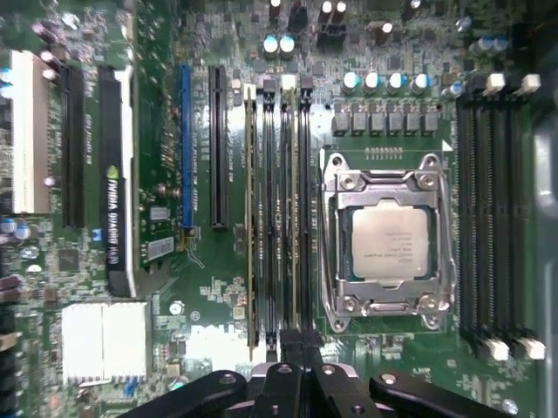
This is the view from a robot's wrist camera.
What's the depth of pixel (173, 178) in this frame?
Somewhere near 0.171 m.
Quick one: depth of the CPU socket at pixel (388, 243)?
Depth: 0.194 m.
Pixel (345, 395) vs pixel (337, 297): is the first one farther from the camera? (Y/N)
N
